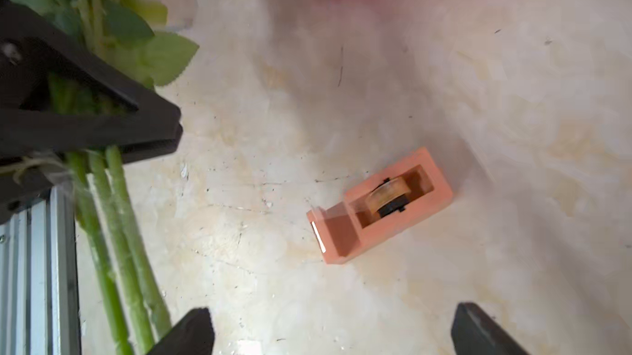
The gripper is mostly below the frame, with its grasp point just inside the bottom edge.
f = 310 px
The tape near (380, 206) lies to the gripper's right.
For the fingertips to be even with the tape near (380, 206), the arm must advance 6 in.
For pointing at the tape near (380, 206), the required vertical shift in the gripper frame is down.
